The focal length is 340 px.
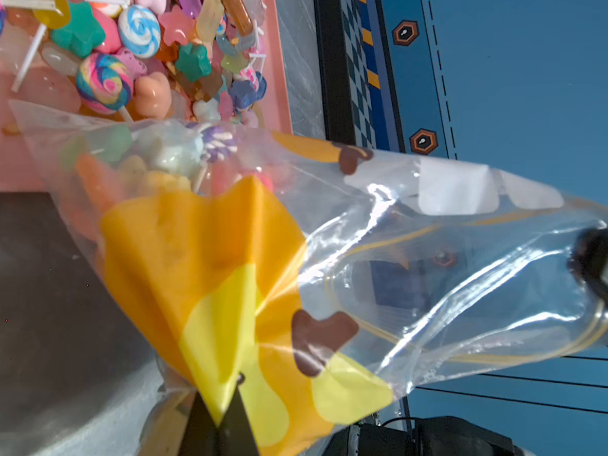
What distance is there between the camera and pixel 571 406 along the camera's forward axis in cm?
65.4

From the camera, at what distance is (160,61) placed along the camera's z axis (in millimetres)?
189

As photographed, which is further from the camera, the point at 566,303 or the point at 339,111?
the point at 339,111

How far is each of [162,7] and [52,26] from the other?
0.07 meters

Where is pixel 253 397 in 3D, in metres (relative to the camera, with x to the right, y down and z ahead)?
(-0.014, 0.041, 0.093)

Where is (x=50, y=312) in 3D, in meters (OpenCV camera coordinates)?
(-0.105, 0.034, 0.127)

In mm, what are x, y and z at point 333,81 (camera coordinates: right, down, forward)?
(39, -203, 521)

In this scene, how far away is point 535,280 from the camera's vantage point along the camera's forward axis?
0.477ft

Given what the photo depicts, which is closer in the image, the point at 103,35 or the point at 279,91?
the point at 103,35

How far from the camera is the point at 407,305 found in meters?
0.13

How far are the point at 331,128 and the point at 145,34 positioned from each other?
372mm

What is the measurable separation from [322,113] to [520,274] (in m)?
0.41

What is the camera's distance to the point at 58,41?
0.12 metres

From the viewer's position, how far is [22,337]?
4.59 inches

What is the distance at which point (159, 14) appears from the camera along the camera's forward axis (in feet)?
0.58

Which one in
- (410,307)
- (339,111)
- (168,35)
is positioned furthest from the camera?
(339,111)

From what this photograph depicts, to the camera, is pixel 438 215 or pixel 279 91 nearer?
pixel 438 215

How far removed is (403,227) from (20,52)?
6.36 inches

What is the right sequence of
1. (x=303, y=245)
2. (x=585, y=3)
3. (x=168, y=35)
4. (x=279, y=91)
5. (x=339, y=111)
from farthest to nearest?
(x=585, y=3) > (x=339, y=111) > (x=279, y=91) > (x=168, y=35) > (x=303, y=245)

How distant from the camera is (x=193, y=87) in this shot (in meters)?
0.21

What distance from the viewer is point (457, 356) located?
136 millimetres

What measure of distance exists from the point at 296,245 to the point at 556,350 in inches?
4.54

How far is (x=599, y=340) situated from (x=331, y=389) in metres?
0.12
